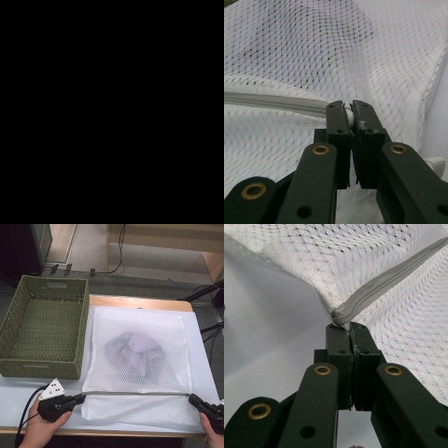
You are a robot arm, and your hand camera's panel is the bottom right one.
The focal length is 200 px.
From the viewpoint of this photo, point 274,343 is 13.4 cm away.
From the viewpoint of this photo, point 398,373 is 7.0 cm away.
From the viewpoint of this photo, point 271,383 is 11.9 cm away.
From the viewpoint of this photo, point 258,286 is 15.8 cm away.
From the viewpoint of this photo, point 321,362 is 7.9 cm away.
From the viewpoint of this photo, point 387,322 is 15.1 cm away.
